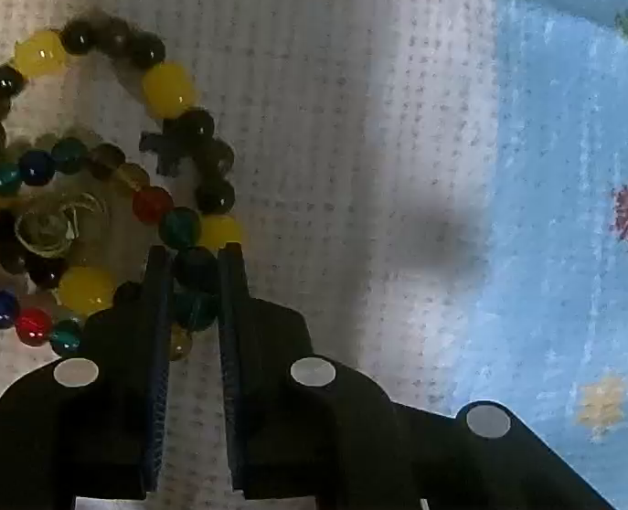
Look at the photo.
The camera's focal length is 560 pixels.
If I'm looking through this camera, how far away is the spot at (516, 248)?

Roughly 15 cm.

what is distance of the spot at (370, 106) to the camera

Somewhere near 14 cm.

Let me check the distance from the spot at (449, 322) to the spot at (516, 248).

Roughly 3 cm.

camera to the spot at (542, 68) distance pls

15 cm, roughly.

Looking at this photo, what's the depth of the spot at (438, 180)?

I'd say 14 cm.

